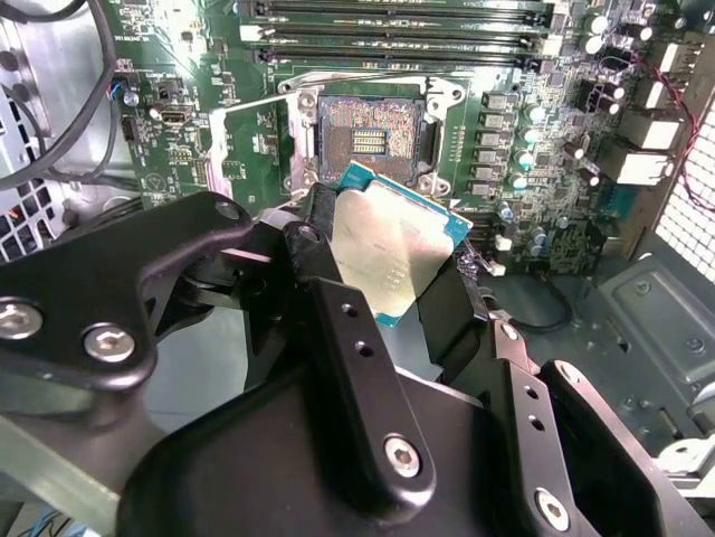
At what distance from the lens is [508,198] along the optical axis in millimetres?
278

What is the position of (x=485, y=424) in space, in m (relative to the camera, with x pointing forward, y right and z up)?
(0.084, 0.025, -0.030)

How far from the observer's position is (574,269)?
30.8 cm

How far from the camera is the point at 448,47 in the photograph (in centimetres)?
23.0

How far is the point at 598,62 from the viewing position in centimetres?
23.4

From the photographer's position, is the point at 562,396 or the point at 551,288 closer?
the point at 562,396

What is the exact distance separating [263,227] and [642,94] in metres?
0.23

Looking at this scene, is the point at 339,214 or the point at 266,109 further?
the point at 266,109

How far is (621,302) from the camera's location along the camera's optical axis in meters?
0.24

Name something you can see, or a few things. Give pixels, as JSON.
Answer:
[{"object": "cpu cover", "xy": [251, 106]}]

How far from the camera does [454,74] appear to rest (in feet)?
0.78

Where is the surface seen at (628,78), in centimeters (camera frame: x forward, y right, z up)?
(23.6, 14.7, 10.1)

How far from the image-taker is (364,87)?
0.790 feet

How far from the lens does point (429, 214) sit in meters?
0.14

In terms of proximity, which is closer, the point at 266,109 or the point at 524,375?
the point at 524,375

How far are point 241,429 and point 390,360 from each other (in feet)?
0.09

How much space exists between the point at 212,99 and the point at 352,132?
0.264 ft
